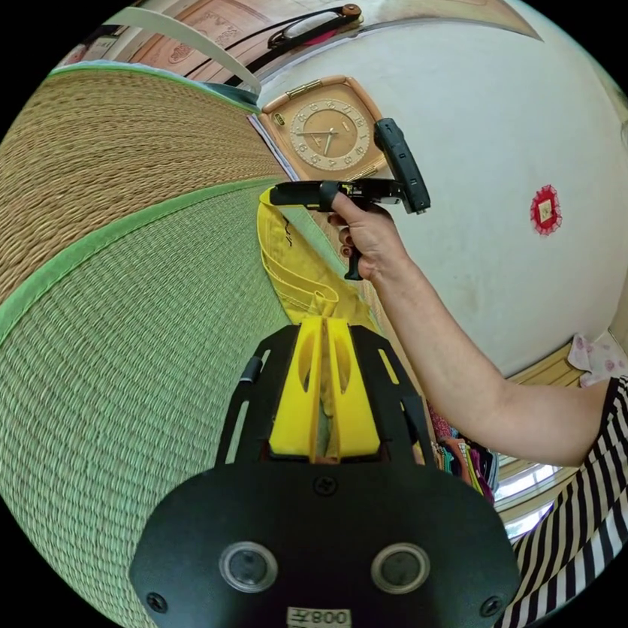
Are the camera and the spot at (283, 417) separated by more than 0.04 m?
Yes.
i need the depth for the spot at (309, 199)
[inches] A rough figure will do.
Around 9 in.
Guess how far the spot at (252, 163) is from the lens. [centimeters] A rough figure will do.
Roughly 32 cm.
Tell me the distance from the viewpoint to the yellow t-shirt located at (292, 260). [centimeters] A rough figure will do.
29 cm or so.
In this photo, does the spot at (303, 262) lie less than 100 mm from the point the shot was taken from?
No.
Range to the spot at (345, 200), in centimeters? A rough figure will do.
It's 22 cm away.
